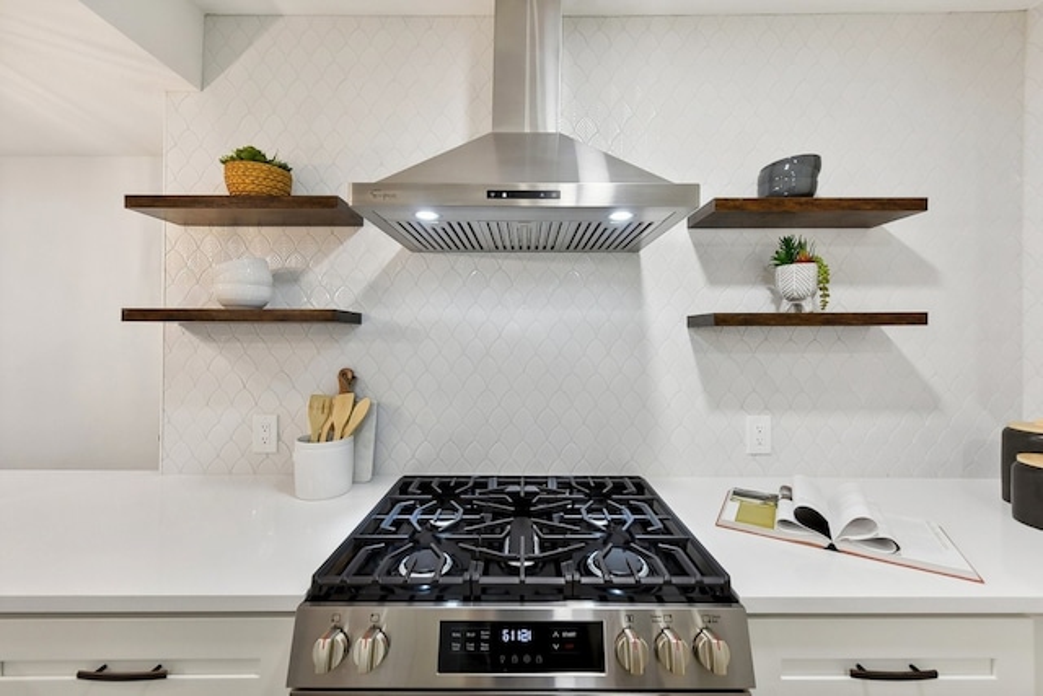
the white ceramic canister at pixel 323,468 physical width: 18.5 centimeters
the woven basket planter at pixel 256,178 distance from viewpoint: 162.7 centimeters
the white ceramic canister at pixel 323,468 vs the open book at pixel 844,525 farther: the white ceramic canister
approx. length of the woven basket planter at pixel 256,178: 17.8 centimeters
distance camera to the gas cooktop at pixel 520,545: 129.5 centimeters
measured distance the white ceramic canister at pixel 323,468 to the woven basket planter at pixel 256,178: 78.1 centimeters
